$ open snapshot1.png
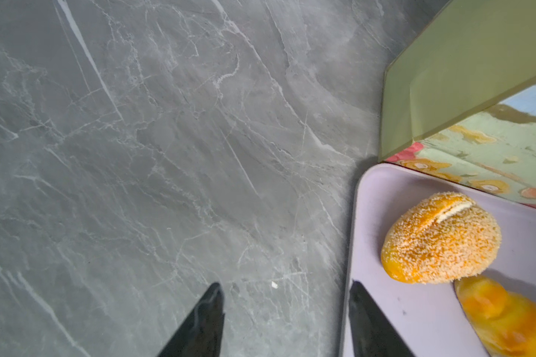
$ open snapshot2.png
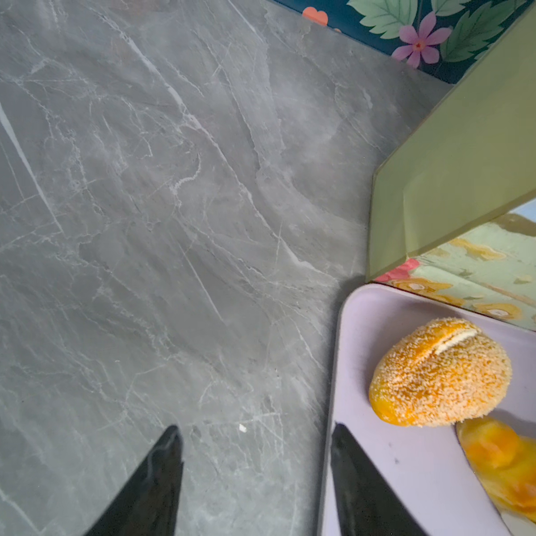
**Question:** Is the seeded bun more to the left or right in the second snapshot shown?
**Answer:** right

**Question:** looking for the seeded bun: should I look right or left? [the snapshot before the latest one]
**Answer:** right

